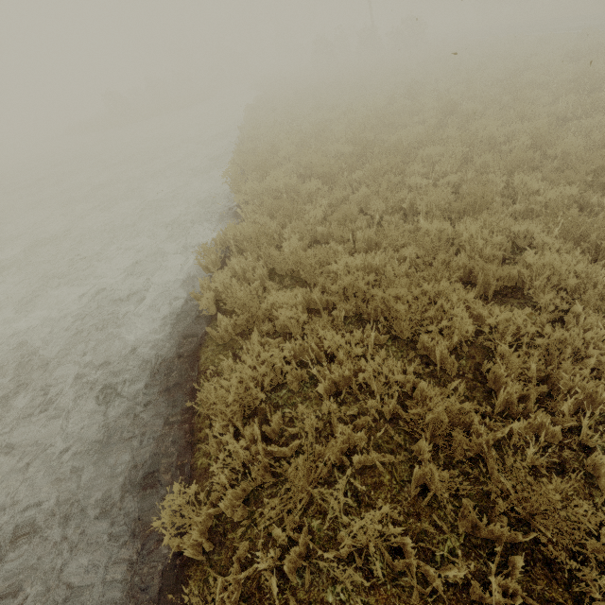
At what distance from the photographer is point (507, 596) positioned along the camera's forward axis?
78.1 inches

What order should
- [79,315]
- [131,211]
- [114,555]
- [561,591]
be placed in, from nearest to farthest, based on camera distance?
[561,591]
[114,555]
[79,315]
[131,211]

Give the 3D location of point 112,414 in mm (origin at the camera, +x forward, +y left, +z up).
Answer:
(3834, 2402, -1420)

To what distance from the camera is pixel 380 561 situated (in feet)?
7.38

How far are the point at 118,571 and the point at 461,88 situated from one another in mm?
16182

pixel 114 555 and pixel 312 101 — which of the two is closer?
pixel 114 555

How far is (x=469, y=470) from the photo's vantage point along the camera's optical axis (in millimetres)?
2551

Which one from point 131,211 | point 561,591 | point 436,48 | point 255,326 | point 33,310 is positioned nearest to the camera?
point 561,591

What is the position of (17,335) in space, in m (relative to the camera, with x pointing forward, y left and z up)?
(5.60, 5.28, -0.60)

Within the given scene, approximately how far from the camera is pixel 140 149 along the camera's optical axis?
59.0 feet

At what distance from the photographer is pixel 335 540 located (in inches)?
94.0

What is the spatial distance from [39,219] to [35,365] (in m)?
9.17

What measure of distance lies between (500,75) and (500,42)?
43.0 ft

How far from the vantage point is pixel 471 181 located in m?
5.64

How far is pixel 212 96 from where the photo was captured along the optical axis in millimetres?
35000

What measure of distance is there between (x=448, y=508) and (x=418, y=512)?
0.32 m

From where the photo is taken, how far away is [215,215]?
812 cm

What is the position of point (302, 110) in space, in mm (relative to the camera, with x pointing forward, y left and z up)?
(15852, -25, 10081)

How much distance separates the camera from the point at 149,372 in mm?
4227

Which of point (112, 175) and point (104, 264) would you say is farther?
point (112, 175)

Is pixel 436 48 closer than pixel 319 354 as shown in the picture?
No

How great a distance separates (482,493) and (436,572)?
0.69 meters
